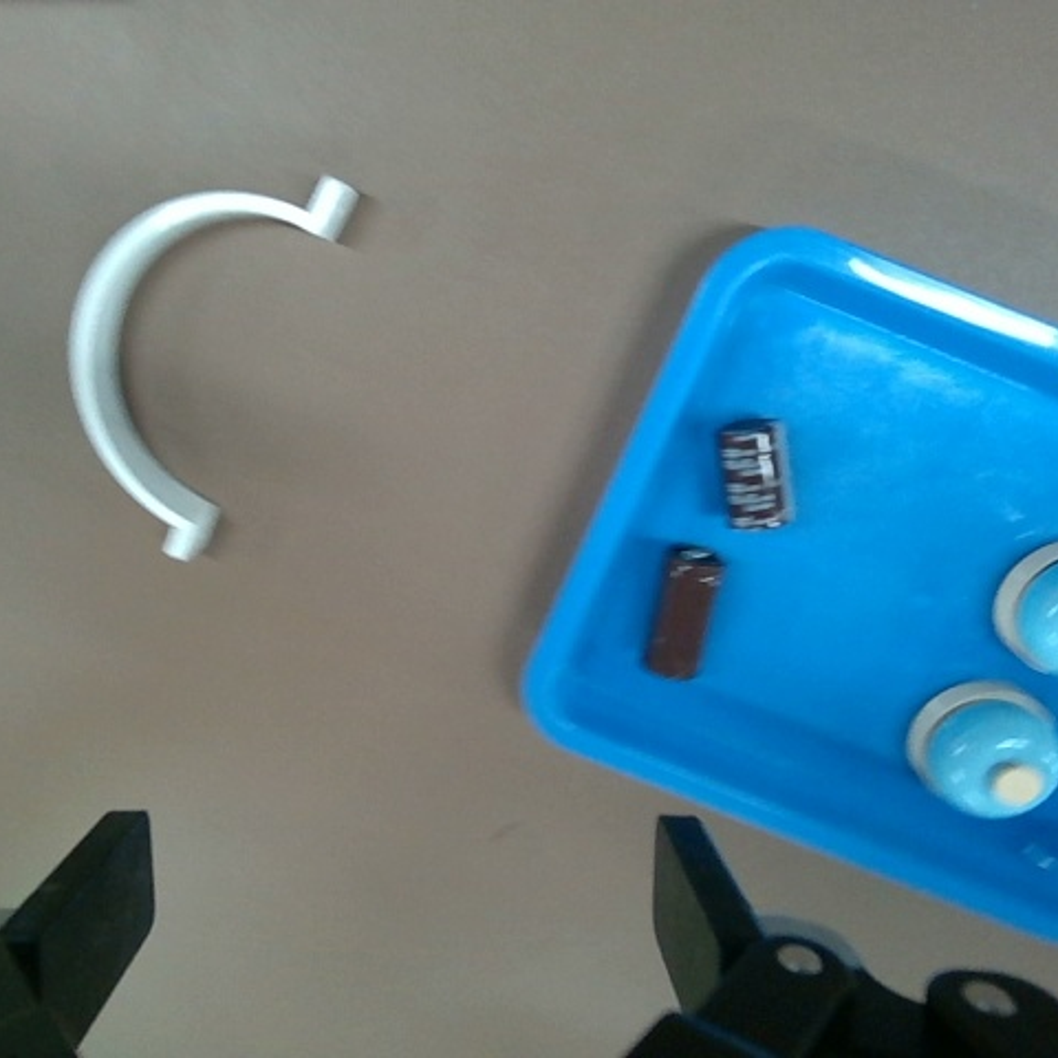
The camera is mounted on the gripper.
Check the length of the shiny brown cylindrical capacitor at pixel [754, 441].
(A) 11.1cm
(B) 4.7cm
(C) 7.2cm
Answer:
(B)
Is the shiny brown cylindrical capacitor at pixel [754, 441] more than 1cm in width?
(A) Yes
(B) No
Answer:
(A)
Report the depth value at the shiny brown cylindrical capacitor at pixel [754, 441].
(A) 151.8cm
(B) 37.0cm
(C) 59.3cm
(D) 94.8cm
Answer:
(B)
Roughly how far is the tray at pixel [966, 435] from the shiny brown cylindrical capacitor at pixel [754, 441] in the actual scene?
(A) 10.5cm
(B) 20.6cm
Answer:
(A)
